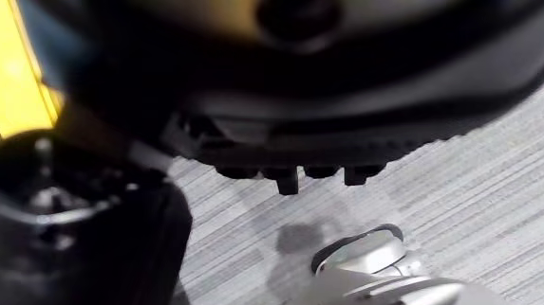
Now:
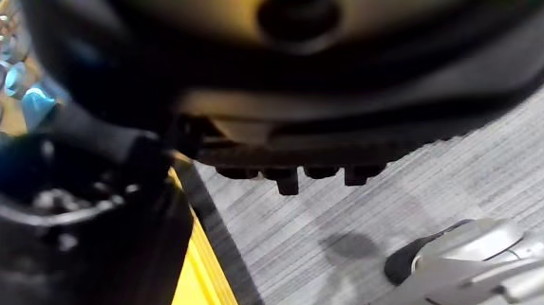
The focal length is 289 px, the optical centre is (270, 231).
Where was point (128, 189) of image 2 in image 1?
on the gripper
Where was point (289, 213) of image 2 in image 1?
[221, 202]
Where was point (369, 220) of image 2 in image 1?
[302, 215]
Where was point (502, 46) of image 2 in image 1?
on the gripper
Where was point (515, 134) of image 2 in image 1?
[434, 149]
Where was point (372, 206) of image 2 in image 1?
[305, 202]
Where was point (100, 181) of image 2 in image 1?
on the gripper
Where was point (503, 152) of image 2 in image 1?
[423, 163]
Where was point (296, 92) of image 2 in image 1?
on the gripper
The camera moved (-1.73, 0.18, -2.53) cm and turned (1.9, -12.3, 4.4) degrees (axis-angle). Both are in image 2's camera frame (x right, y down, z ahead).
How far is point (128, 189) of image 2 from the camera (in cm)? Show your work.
Match in image 1: it moves with the camera, so can't triangulate
Depth by eye ≈ 4.8 cm
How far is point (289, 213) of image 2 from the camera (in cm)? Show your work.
Match in image 1: (221, 202)
Lens distortion: small
With the camera's turn undone = (221, 202) rotated by (-1.9, 12.3, -4.4) degrees = (282, 213)
Disparity in x = 282 - 289 = -7 px, too small to triangulate
Depth by eye ≈ 73.4 cm
